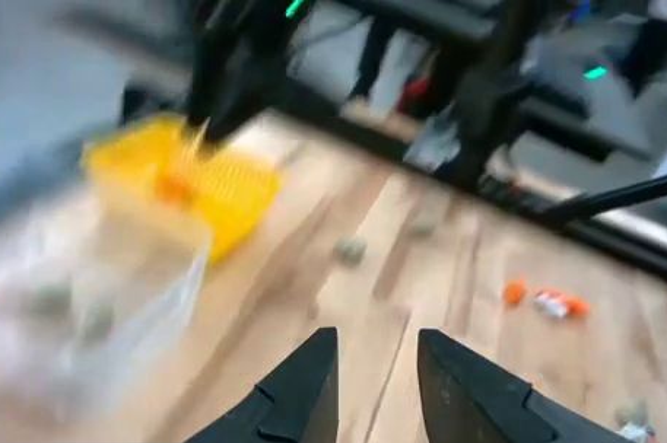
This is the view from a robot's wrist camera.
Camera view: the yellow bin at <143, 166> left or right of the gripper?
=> left
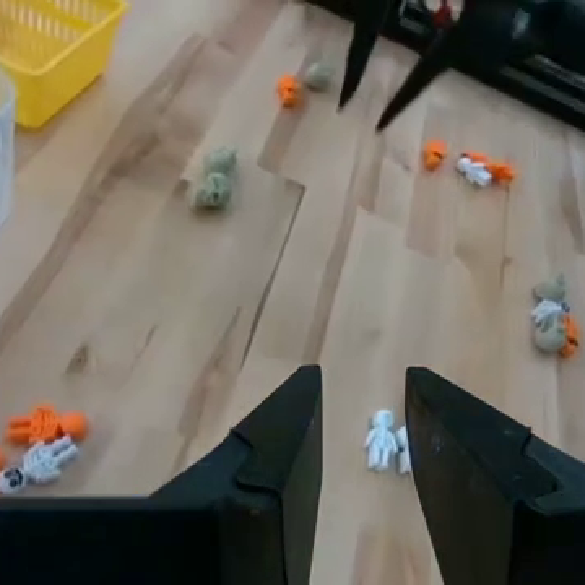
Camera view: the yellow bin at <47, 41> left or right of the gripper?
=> left
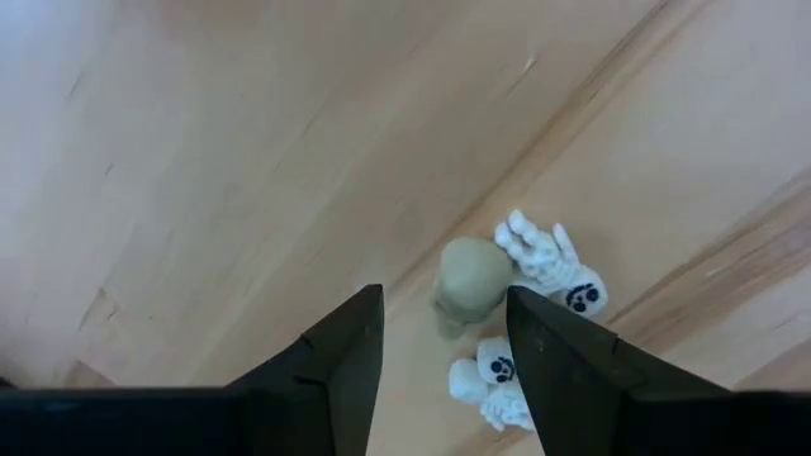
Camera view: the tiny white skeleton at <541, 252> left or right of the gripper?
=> right
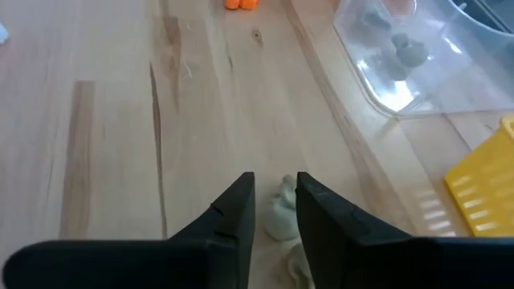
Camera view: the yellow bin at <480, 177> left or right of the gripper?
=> right
